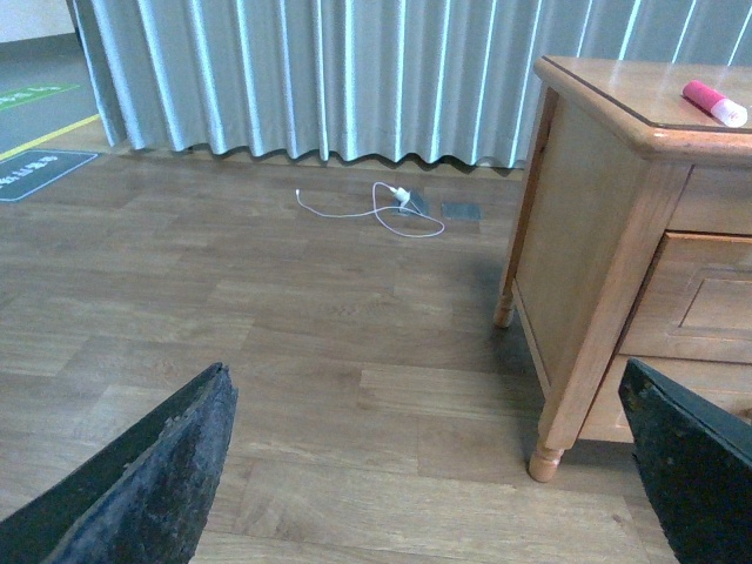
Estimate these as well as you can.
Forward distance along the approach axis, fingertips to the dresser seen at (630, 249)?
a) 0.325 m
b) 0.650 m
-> a
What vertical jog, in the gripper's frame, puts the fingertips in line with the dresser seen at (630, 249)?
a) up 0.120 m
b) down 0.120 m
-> b
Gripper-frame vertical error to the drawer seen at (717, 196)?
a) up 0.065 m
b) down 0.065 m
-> b
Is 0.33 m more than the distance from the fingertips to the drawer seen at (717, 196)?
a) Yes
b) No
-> b
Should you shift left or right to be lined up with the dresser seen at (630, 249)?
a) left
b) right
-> b
